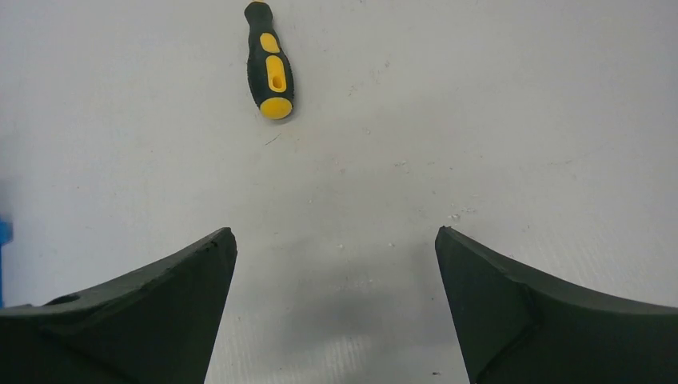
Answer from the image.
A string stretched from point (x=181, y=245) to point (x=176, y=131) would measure 3.5in.
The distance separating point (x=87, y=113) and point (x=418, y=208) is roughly 11.0in.
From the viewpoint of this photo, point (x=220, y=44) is 11.0in away.
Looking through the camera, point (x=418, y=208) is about 8.2in away.
